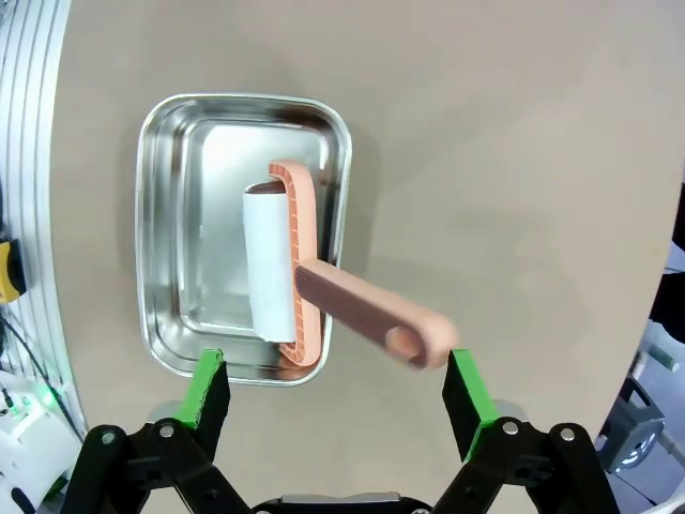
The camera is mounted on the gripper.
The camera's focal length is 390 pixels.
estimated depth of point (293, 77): 0.249 m
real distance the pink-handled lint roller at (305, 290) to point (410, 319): 0.080 m
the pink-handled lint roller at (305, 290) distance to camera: 0.214 m
